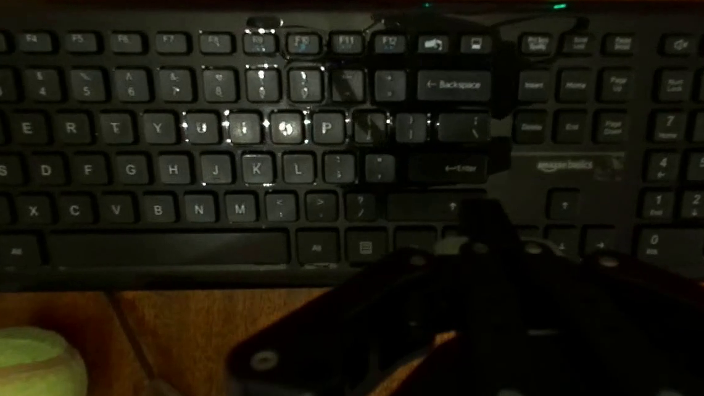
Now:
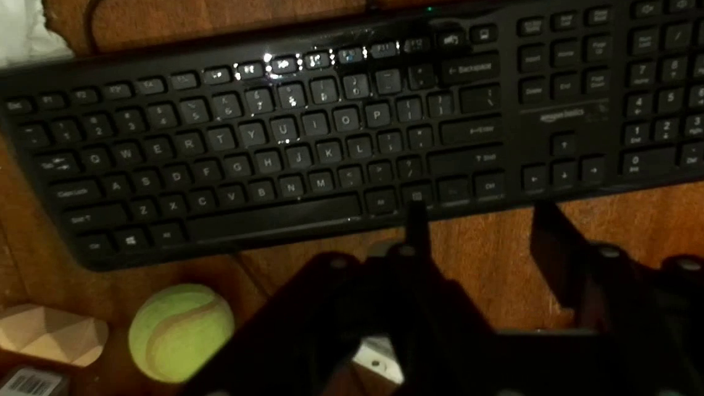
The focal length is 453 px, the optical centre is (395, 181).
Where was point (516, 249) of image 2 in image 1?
hidden
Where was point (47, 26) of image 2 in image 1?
out of view
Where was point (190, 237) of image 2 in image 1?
[50, 260]
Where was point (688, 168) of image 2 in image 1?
out of view
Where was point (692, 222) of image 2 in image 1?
out of view
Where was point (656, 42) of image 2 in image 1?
[689, 89]
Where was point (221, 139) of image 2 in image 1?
[116, 129]
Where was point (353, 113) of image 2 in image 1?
[296, 120]
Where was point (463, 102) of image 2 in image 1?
[440, 128]
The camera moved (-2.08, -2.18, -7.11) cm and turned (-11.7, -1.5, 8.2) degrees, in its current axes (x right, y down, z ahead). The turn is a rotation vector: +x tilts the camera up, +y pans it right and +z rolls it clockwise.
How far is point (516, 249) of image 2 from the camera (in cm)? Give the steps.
In image 1: hidden, so can't triangulate
Depth ≈ 32.8 cm
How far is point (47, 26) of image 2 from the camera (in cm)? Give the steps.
In image 1: out of view, so can't triangulate
Depth ≈ 26.3 cm
